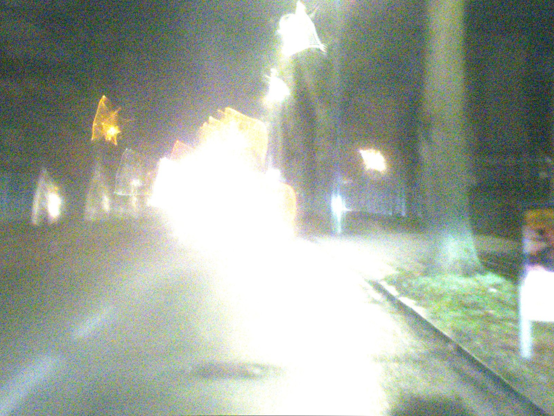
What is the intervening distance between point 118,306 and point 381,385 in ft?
20.1

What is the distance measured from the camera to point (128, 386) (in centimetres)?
883

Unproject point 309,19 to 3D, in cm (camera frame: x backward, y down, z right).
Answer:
(-3997, -630, 108)

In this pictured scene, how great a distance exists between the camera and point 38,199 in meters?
55.8

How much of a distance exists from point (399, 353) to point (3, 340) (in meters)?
3.89

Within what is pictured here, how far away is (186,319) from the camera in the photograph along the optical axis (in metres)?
13.2

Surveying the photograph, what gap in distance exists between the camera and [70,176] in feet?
185

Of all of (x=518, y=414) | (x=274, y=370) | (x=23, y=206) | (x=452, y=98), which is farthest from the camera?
(x=23, y=206)

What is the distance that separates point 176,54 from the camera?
58457mm

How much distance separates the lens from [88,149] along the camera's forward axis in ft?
145

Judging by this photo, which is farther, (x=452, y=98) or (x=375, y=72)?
(x=375, y=72)

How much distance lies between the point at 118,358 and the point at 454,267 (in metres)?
5.86

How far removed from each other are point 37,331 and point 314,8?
2950 centimetres

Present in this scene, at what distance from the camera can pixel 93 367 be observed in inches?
383

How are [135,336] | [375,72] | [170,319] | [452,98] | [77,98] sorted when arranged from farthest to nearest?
1. [77,98]
2. [375,72]
3. [452,98]
4. [170,319]
5. [135,336]

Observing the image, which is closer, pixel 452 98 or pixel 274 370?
pixel 274 370

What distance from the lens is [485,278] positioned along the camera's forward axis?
14776 mm

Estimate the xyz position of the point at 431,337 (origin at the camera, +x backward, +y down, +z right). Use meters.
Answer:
(-11.68, 1.26, 1.52)

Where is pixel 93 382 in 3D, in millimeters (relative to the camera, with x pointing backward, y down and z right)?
(-8957, 1307, -1390)

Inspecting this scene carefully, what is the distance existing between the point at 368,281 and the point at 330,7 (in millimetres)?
20495

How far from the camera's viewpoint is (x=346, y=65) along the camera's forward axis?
40.1 metres

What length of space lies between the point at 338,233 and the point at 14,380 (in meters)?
26.6

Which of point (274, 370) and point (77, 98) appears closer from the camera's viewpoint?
point (274, 370)
